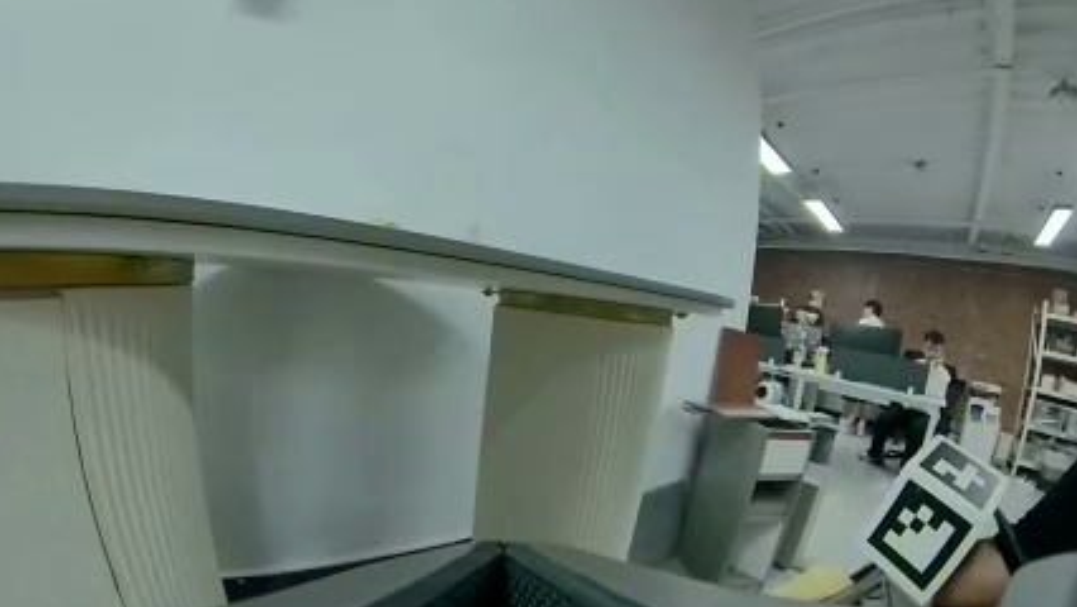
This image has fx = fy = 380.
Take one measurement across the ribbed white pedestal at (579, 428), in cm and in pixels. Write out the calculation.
Actual size ≈ 24.6 cm
Edge pixels: (483, 418), (652, 436)
Size in pixels = √((652 - 483)² + (436 - 418)²) = 170 px
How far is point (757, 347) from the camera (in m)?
1.55
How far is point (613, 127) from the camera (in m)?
0.95
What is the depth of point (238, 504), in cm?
63.8
